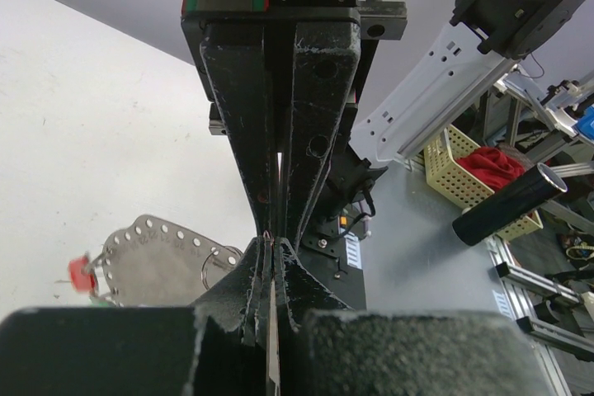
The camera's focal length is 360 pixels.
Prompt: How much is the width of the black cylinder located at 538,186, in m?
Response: In reality, the black cylinder located at 538,186 is 0.064 m wide.

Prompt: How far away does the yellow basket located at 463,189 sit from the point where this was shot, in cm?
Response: The estimated depth of the yellow basket located at 463,189 from the camera is 83.2 cm.

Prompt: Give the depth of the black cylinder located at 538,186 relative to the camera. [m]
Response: The depth of the black cylinder located at 538,186 is 0.661 m.

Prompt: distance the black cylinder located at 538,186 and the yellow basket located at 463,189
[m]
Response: A straight line from the black cylinder located at 538,186 to the yellow basket located at 463,189 would be 0.179 m long.

